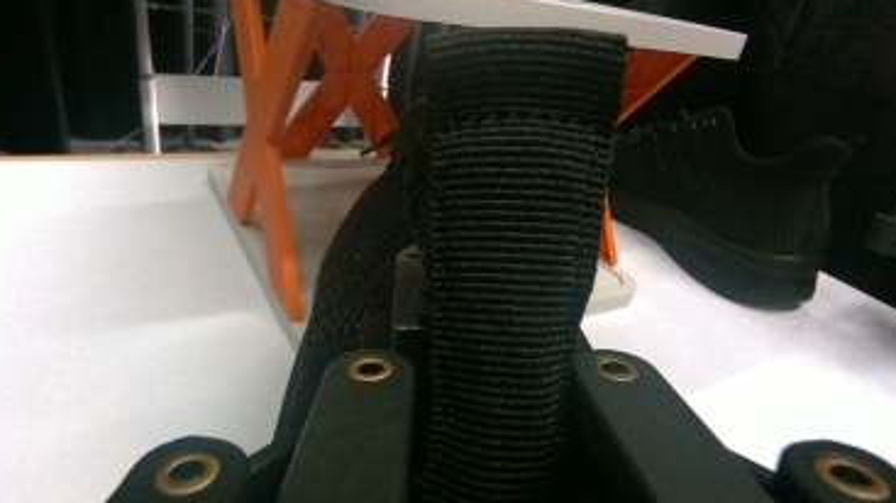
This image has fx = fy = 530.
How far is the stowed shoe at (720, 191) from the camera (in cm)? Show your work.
Actual size ≈ 11.5 cm
Edges: (697, 280), (736, 134)
Size in the image = √((736 − 697)² + (280 − 134)²) = 151 px
Depth = focal length × actual size ÷ size in the image = 530 × 11.5 ÷ 151 = 40.4 cm
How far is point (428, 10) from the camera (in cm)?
18.3
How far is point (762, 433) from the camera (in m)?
0.266
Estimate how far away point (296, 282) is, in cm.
26.8
